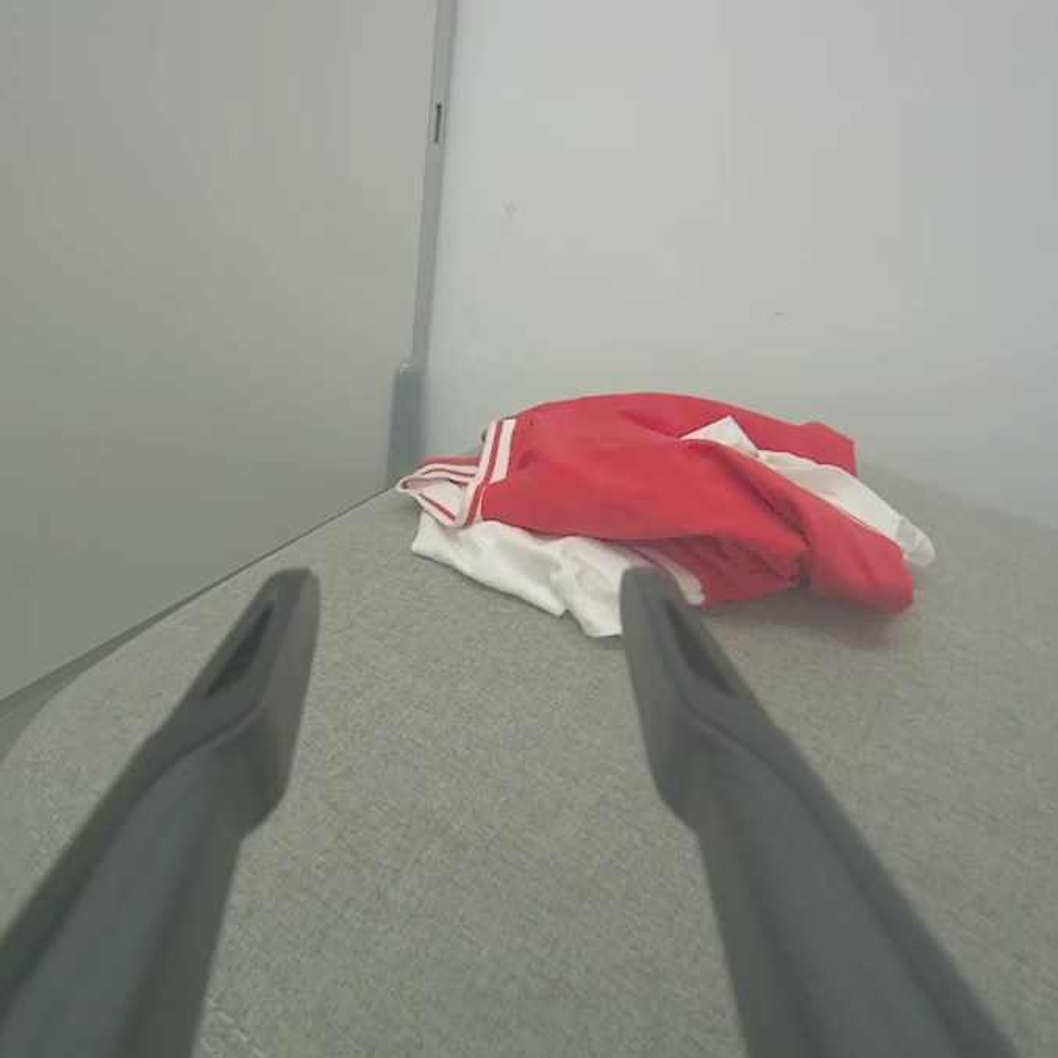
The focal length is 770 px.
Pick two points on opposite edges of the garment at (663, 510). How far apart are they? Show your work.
True size ≈ 21.8 cm
Edge pixels: (419, 530), (873, 493)
Size in pixels = √((873 - 419)² + (530 - 493)²) = 456 px
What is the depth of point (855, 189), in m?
0.613
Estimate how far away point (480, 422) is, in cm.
93.9
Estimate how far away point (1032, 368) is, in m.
0.586
